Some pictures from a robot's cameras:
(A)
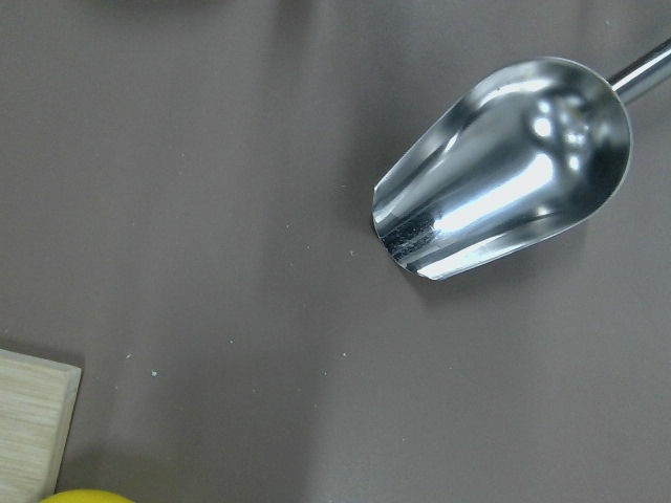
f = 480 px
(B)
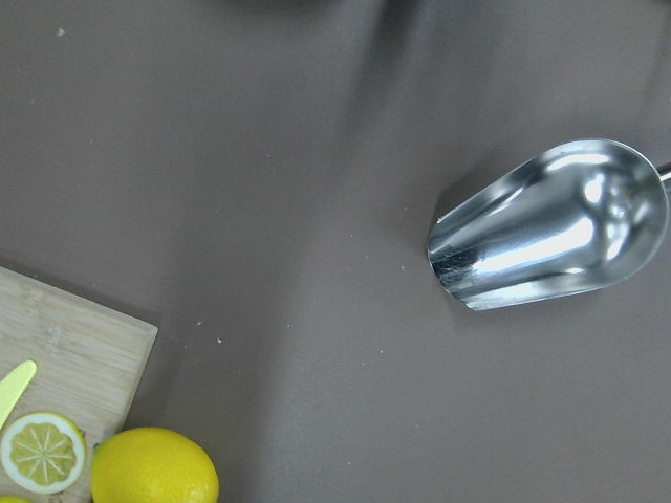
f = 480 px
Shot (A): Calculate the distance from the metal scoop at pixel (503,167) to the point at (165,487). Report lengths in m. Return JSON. {"value_m": 0.279}
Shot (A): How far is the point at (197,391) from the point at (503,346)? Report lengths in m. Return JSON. {"value_m": 0.189}
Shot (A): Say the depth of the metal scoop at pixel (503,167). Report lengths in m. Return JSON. {"value_m": 0.282}
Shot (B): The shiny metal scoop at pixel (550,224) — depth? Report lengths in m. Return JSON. {"value_m": 0.324}
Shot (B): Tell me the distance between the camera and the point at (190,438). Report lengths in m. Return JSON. {"value_m": 0.357}
